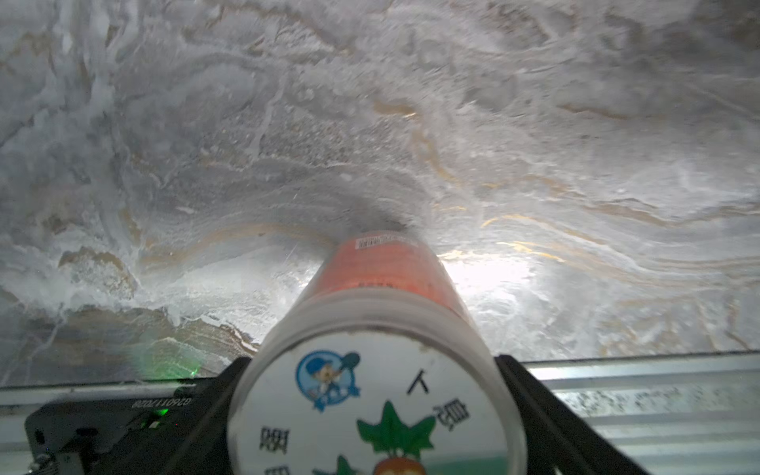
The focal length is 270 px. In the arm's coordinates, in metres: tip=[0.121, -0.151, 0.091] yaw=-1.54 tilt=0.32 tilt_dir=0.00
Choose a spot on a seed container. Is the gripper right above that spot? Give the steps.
Seed container: pixel (370, 411)
Spot straight below the gripper: (374, 373)
Gap right in the picture: about -0.002 m
Gap up in the picture: about 0.015 m, after correcting for the viewing angle (in raw pixels, the point is below the landing spot)
Picture right, in the arm's axes = (cos(yaw), sin(yaw)) = (cos(-1.54), sin(-1.54)) = (0.031, -1.000)
Picture up, in the arm's axes = (-sin(yaw), cos(yaw)) = (1.000, 0.031)
Move = gap right * picture right + gap up * picture up = -0.002 * (0.031, -1.000) + 0.015 * (1.000, 0.031) = (0.015, 0.002) m
Target = tip + move = (0.121, -0.151) + (0.015, 0.002) = (0.136, -0.149) m
Distance to move = sqrt(0.015^2 + 0.002^2) = 0.015 m
Lined up (within 0.02 m)? 0.015 < 0.02, so yes
